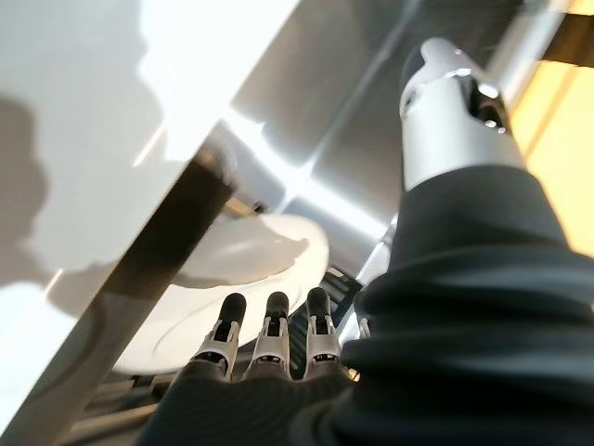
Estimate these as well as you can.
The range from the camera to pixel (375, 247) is 411 millimetres.
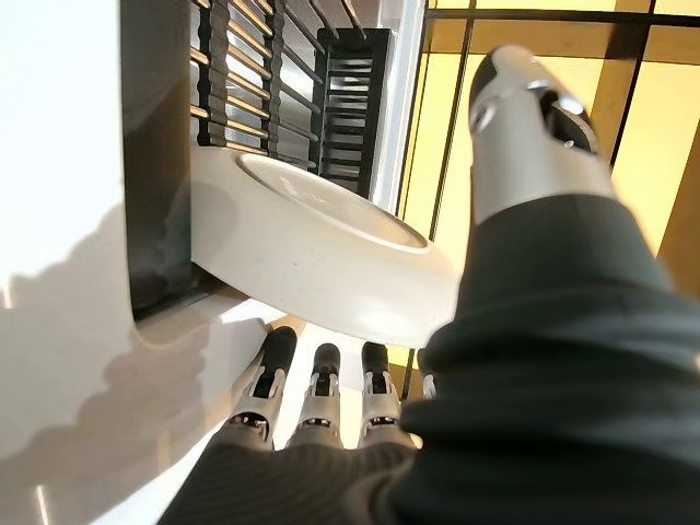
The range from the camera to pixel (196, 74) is 211 millimetres.
